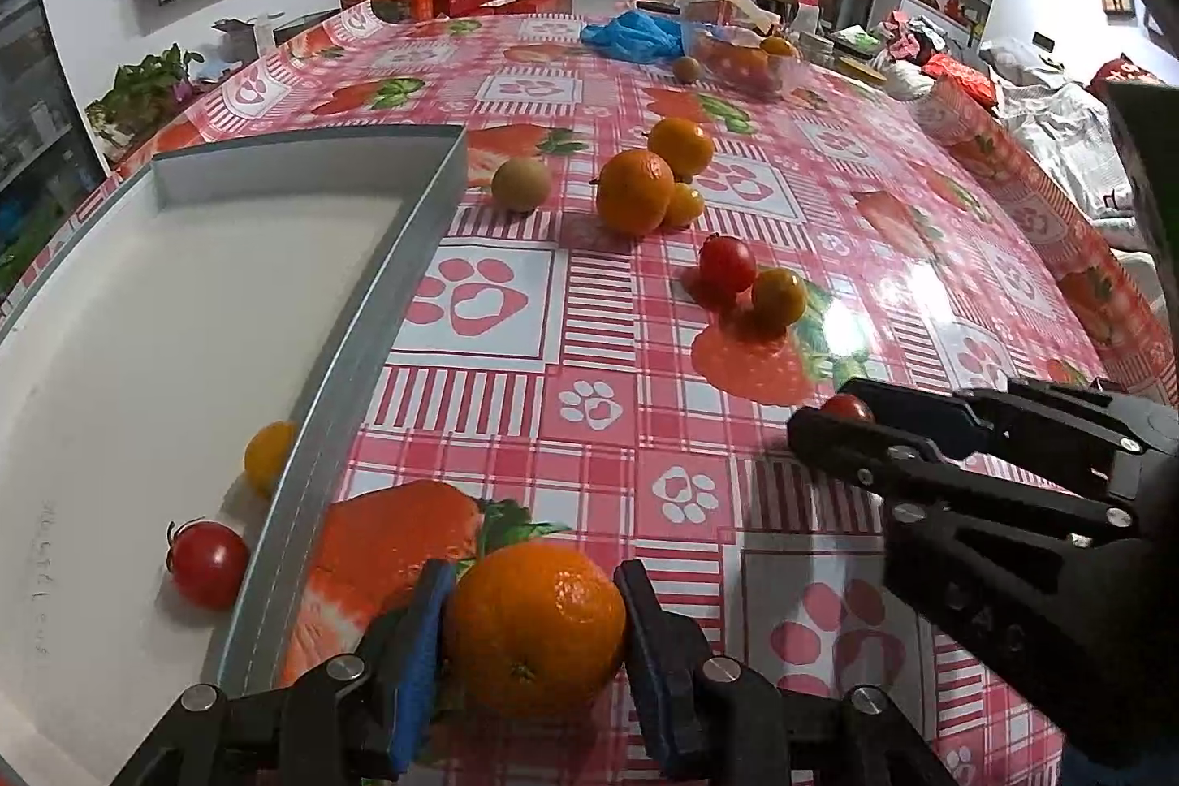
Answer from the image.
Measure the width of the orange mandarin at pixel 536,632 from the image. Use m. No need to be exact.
0.03 m
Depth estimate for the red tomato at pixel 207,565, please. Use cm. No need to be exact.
10 cm
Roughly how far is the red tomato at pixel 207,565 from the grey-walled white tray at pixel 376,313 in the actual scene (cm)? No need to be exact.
9 cm
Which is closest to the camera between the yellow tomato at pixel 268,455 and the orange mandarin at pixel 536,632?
The orange mandarin
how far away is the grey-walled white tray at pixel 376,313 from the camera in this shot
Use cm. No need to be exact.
14 cm
